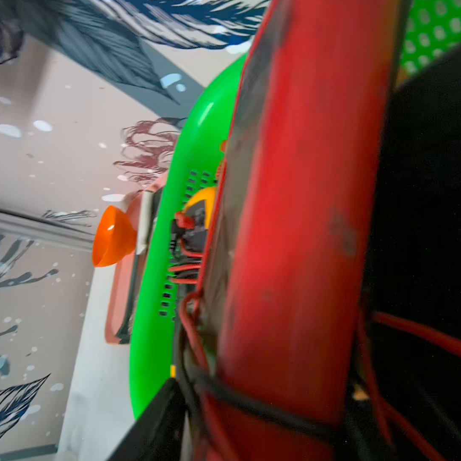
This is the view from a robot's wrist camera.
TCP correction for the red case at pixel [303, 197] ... 0.5 in right; 2.5 in up
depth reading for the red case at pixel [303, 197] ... 2.7 in
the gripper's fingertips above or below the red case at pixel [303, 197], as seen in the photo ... below
